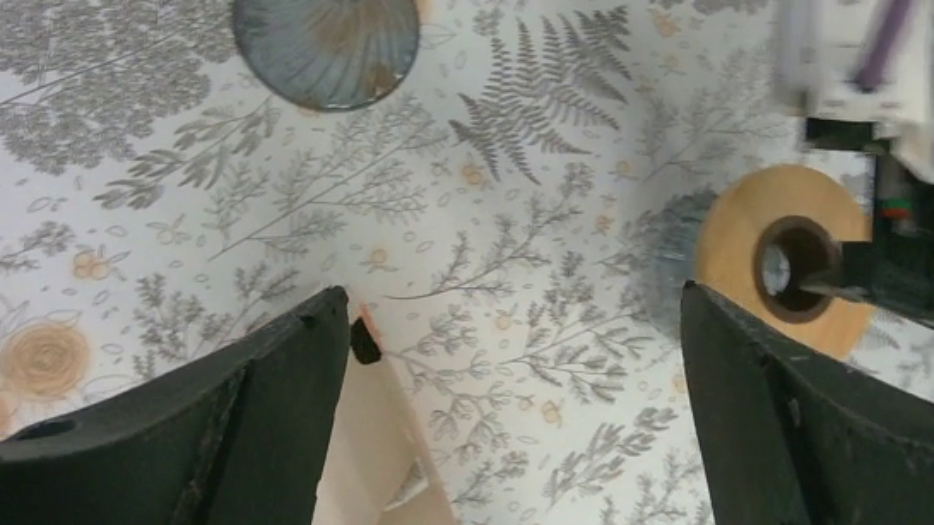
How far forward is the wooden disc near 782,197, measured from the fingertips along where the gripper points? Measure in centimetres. ~17.0 cm
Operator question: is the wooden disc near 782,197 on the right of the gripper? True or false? True
